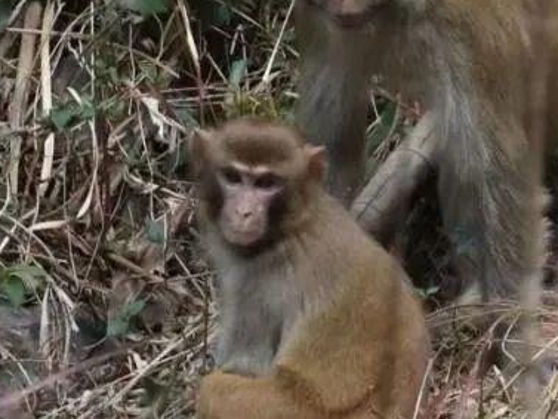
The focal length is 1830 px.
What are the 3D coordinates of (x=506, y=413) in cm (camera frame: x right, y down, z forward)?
(89, 80, 722)

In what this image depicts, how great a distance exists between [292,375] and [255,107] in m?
2.56

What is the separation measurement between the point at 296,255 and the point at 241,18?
2900 millimetres

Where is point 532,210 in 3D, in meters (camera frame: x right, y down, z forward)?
(0.42, 0.00, 3.01)

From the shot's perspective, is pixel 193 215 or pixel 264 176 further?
pixel 193 215

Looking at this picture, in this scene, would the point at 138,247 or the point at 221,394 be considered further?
the point at 138,247

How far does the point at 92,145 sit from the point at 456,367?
2.28m

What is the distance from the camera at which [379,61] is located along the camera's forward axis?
779 centimetres

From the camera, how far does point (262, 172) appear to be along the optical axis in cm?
662

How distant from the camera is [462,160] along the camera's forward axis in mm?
7626

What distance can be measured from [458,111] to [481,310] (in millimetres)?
839

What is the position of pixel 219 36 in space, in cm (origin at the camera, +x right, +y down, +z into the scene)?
(-31, -89, 941)

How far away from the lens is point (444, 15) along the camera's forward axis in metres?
7.50

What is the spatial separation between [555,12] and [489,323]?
1379 millimetres

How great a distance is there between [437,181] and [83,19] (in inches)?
78.8

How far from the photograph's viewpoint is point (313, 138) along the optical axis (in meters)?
8.23

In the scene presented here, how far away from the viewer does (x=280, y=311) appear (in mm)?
6710

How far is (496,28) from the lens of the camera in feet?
25.0

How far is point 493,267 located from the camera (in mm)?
7784

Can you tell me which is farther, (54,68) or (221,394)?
(54,68)

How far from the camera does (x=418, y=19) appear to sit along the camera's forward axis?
7.48 m
